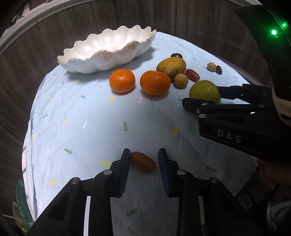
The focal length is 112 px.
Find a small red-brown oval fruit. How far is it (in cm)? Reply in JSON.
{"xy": [143, 162], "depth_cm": 11.1}
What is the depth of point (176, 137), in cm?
13.5
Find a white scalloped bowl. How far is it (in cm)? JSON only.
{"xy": [106, 52], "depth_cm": 15.9}
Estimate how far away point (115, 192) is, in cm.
6.3
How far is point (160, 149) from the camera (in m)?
0.116
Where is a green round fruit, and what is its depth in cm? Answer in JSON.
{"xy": [204, 92], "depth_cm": 12.3}
